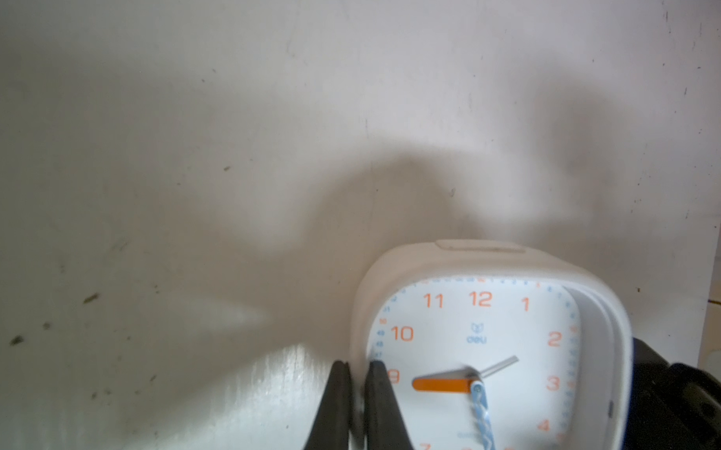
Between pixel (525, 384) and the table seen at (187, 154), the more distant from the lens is pixel (525, 384).
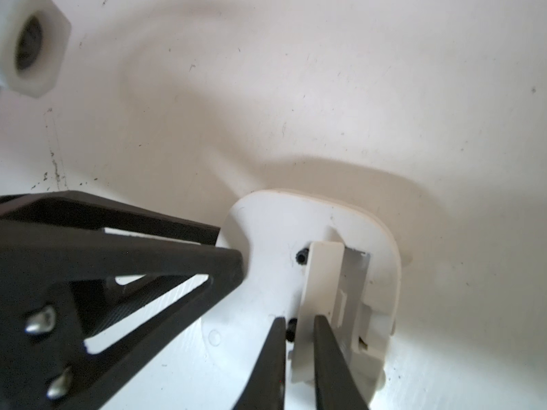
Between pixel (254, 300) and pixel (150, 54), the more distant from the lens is pixel (150, 54).
